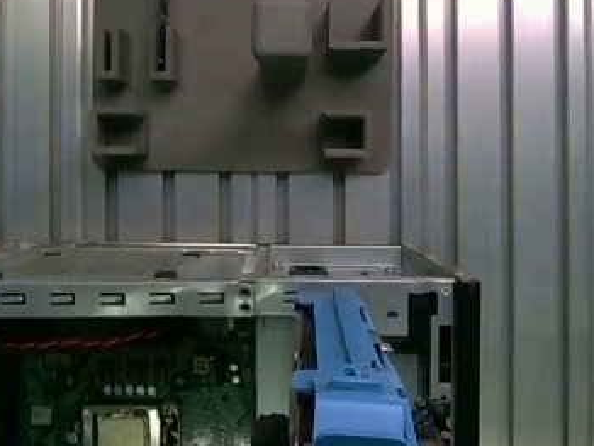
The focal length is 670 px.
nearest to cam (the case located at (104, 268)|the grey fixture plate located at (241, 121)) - the case
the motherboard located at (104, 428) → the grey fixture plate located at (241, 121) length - 8.9 in
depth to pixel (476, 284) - 11.9 in
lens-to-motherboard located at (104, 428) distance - 18.0 in
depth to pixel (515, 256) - 18.6 in
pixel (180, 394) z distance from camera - 18.1 in
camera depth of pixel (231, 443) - 18.2 in
